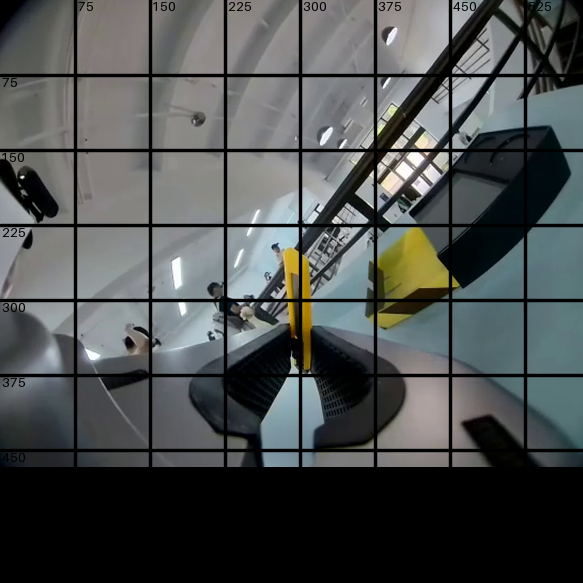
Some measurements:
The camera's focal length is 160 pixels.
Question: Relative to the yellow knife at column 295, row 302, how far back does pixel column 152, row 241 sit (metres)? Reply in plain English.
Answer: Pixel column 152, row 241 is farther by 1.41 metres.

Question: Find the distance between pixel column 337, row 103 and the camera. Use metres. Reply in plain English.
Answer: 4.41 metres.

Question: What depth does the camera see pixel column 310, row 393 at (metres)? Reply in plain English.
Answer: It's roughly 0.28 metres from the lens.

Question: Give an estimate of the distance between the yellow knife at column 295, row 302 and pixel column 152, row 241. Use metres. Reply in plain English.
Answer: It's about 2.11 metres.

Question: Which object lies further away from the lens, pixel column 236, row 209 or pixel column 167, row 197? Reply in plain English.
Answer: Looks like pixel column 236, row 209.

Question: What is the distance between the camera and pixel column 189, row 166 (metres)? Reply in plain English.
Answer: Approximately 2.68 metres.

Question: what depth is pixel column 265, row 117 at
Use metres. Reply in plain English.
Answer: 3.46 metres from the camera.

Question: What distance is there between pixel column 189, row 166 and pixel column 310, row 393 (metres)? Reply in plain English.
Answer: Close to 3.49 metres.

